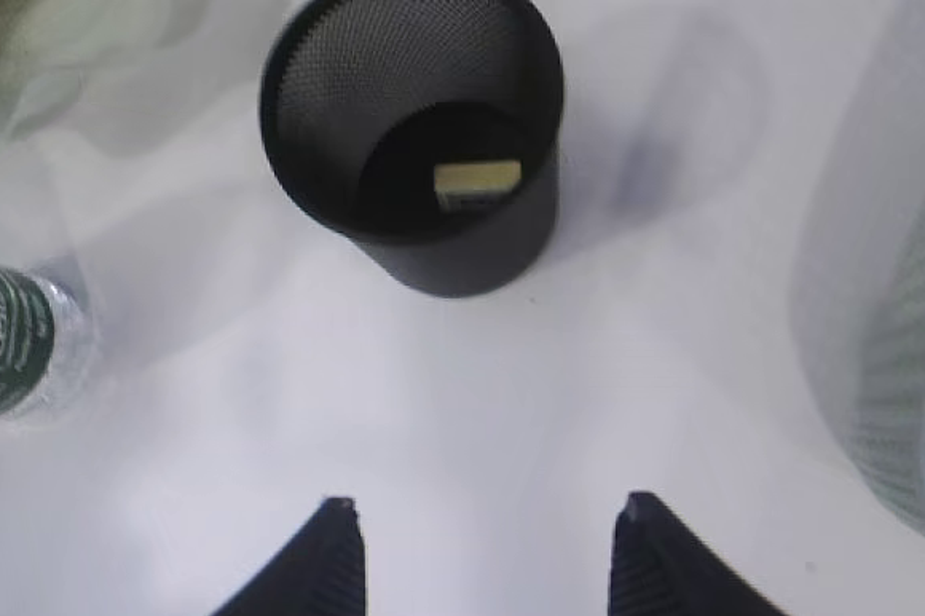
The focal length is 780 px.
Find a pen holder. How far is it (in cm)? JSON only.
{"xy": [410, 144], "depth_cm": 30.6}
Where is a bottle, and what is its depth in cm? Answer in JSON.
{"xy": [16, 327], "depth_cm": 27.1}
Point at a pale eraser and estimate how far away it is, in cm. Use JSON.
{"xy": [479, 179], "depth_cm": 27.9}
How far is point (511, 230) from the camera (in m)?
0.23
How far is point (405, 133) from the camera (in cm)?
30.5
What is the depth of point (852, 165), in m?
0.29
